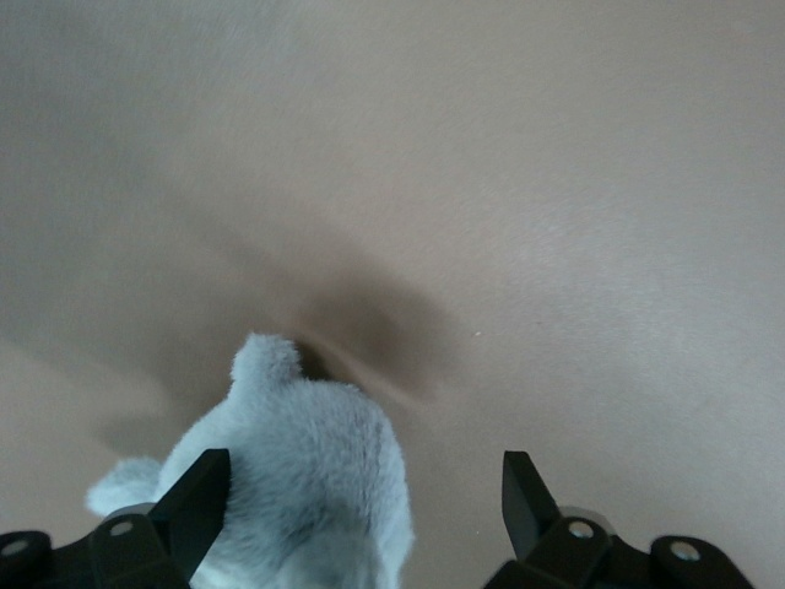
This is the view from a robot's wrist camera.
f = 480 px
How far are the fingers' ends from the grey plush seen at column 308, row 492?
2.9 centimetres
